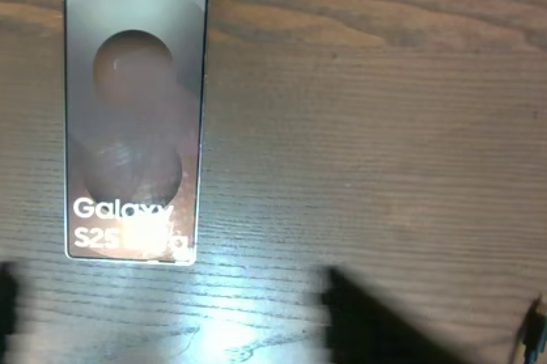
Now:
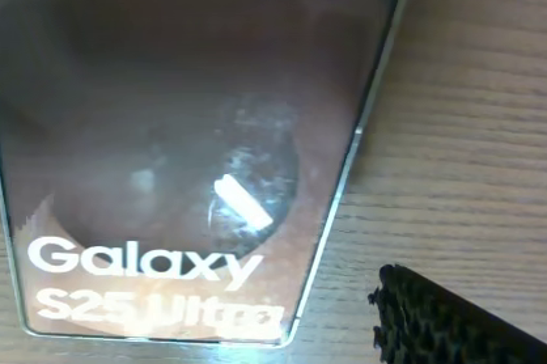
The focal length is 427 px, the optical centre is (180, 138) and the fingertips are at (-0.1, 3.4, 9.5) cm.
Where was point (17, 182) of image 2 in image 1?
[72, 167]
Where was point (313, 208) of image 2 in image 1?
[190, 180]
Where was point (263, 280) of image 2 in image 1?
[175, 220]
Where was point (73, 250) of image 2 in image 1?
[92, 205]
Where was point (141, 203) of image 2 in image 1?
[121, 180]
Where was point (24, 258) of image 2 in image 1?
[71, 210]
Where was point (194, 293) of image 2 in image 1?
[145, 229]
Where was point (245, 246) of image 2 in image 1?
[165, 200]
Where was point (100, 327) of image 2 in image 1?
[102, 252]
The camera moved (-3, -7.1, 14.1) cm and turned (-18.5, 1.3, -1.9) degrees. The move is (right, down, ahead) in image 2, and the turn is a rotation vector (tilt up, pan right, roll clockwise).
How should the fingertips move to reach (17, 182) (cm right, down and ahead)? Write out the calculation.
Match in image 1: (72, 167)
Lens distortion: small
With the camera's turn undone = (72, 167) rotated by (18.5, -1.3, 1.9) degrees = (59, 22)
Parallax in y = 22 - 182 = -160 px
Pixels from centre = 22 - 138 = -116 px
Depth = (focal length * move down - pixels from centre * move ahead) / parallax = (427 * (-7.1) - (-116) * 14.1) / (-160) = (-3031.7 - (-1635.6)) / (-160) = -1396.1 / (-160) = 8.7 cm
Right of the camera = (x - centre x) * depth / focal length = (17 - 180) * 8.7 / 427 = -3.3 cm
Down from the camera = (y - centre y) * depth / focal length = (182 - 138) * 8.7 / 427 = 0.9 cm
Offset = (right, down, depth) - fingertips = (-3.3, 0.9, 8.7) - (-0.1, 3.4, 9.5) = (-3.2, -2.5, -0.8) cm
Between the fingers? no
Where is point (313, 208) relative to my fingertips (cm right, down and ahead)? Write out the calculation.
Match in image 1: (190, 180)
Lens distortion: small
With the camera's turn undone = (190, 180) rotated by (18.5, -1.3, 1.9) degrees = (181, 41)
Parallax in y = 41 - 208 = -167 px
Pixels from centre = 41 - 138 = -97 px
Depth = (focal length * move down - pixels from centre * move ahead) / parallax = (427 * (-7.1) - (-97) * 14.1) / (-167) = (-3031.7 - (-1367.7)) / (-167) = -1664 / (-167) = 10.0 cm
Right of the camera = (x - centre x) * depth / focal length = (313 - 180) * 10.0 / 427 = 3.1 cm
Down from the camera = (y - centre y) * depth / focal length = (208 - 138) * 10.0 / 427 = 1.6 cm
Offset = (right, down, depth) - fingertips = (3.1, 1.6, 10.0) - (-0.1, 3.4, 9.5) = (3.2, -1.8, 0.5) cm
Between the fingers? maybe
